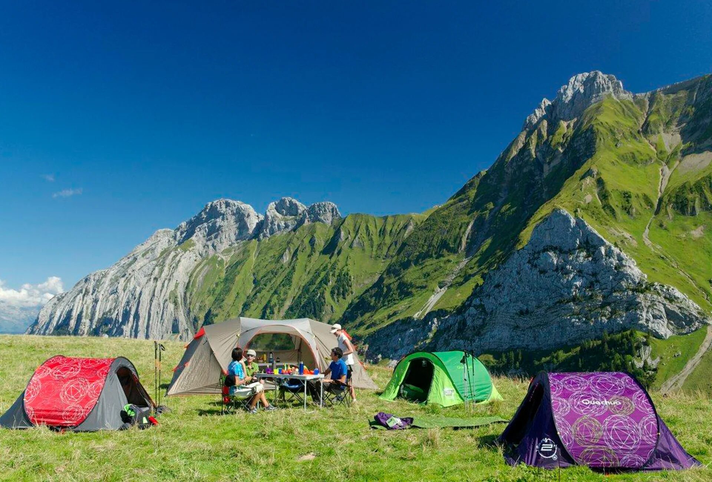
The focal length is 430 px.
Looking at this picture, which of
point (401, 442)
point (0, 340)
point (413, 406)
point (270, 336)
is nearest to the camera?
point (401, 442)

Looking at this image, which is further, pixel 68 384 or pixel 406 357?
pixel 406 357

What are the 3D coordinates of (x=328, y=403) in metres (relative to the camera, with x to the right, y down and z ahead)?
(-1.09, 6.43, 16.91)

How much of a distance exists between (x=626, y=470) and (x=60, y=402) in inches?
586

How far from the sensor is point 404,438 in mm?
11500

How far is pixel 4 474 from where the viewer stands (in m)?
8.62

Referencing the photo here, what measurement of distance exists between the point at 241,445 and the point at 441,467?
16.2ft

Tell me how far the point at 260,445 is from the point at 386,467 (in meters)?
3.49

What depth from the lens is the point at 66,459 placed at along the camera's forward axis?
31.6 feet

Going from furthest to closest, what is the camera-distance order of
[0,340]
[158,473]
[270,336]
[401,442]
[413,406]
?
1. [0,340]
2. [270,336]
3. [413,406]
4. [401,442]
5. [158,473]

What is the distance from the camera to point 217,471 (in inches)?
359

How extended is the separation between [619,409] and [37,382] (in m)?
15.9

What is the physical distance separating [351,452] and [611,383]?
21.7ft

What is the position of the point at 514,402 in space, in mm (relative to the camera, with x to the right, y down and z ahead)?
(6584, 6722, 17766)

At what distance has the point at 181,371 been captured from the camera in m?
19.5

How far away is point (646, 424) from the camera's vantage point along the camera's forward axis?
972 cm

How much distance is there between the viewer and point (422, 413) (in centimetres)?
1569

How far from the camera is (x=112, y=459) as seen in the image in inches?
380

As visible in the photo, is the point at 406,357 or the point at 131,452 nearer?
the point at 131,452

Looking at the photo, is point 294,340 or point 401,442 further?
point 294,340

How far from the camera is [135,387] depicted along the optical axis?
47.6ft

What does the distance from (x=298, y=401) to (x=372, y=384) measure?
5077 mm

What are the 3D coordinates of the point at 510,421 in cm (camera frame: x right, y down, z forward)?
(409, 479, 1130)
